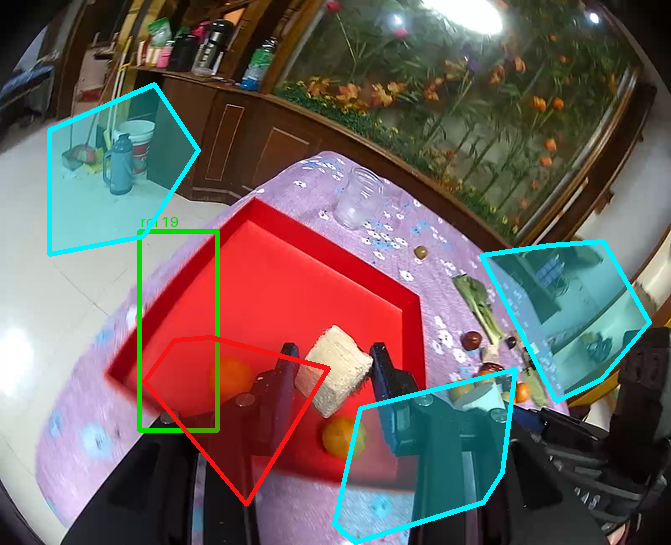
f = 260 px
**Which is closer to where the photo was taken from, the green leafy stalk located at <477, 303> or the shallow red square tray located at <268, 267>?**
The shallow red square tray.

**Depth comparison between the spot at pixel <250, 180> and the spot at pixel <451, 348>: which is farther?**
The spot at pixel <250, 180>.

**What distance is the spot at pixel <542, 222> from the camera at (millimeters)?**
~1204 millimetres.

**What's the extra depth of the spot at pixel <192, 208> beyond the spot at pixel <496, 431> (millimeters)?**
~1274 millimetres.

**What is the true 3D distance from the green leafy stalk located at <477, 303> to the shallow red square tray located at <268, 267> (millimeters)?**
~395 millimetres.

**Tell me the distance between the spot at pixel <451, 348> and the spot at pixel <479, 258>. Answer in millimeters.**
~467 millimetres.

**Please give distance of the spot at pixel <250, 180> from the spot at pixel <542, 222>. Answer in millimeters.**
~1837 millimetres.

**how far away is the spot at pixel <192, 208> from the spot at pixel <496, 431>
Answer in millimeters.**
~1634 millimetres.

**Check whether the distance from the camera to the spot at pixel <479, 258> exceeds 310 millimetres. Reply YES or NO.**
YES.

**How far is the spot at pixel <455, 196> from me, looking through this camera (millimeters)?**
~1294 millimetres.

